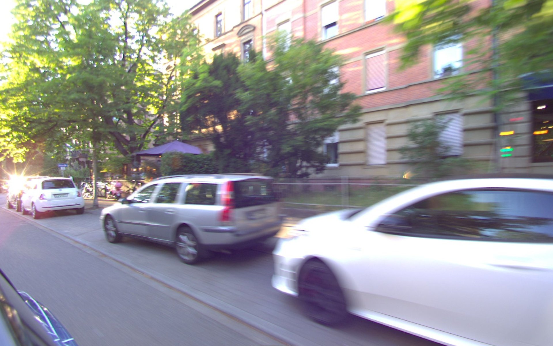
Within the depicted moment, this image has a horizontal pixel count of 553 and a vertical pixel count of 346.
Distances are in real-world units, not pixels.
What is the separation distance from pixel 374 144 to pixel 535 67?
37.9ft

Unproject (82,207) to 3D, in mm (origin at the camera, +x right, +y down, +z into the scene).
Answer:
(-7634, 1378, 11583)

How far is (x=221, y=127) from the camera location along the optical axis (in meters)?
11.5

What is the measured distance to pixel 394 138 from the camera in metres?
14.0

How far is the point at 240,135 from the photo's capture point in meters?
10.8

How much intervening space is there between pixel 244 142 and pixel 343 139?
644 cm

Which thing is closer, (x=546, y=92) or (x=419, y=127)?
(x=546, y=92)

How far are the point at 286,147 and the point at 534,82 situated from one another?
23.9ft

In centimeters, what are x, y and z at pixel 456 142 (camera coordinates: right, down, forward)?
(789, -122, 1227)

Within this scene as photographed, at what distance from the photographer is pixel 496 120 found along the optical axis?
11.4 meters

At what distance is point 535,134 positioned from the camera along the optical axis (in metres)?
10.8

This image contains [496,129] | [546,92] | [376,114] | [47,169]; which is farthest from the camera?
[47,169]

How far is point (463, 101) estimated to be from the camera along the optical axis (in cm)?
1196

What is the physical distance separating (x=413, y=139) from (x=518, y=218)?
1008cm

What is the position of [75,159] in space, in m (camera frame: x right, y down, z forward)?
(-31.17, -1.89, 45.50)

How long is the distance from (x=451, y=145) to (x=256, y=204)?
1115cm

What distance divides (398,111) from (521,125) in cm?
462

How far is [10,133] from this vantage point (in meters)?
17.5

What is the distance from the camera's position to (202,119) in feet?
34.1

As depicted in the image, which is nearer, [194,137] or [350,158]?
[350,158]

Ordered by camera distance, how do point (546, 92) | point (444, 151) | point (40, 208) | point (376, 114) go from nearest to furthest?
point (546, 92)
point (40, 208)
point (444, 151)
point (376, 114)

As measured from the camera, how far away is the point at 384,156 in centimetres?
1447

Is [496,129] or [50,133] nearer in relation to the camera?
[496,129]
